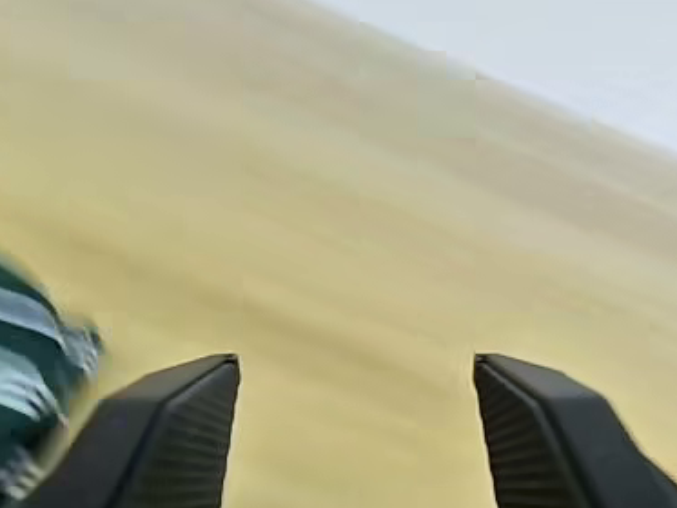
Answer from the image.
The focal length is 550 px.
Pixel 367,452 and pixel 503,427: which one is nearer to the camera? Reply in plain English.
It's pixel 503,427.
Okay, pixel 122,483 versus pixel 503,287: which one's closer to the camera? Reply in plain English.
Pixel 122,483 is closest.
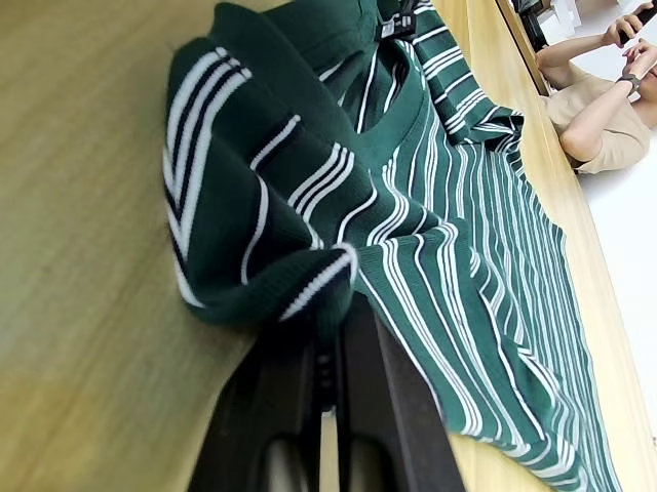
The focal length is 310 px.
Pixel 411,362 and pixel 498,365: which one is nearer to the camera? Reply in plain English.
It's pixel 411,362.
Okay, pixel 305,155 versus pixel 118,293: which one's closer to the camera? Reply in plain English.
Pixel 118,293 is closest.
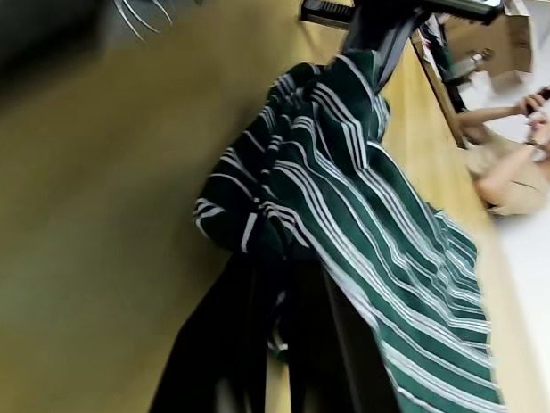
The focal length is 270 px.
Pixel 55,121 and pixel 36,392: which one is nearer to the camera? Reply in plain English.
It's pixel 36,392.
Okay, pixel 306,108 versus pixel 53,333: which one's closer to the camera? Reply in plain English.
Pixel 53,333 is closest.
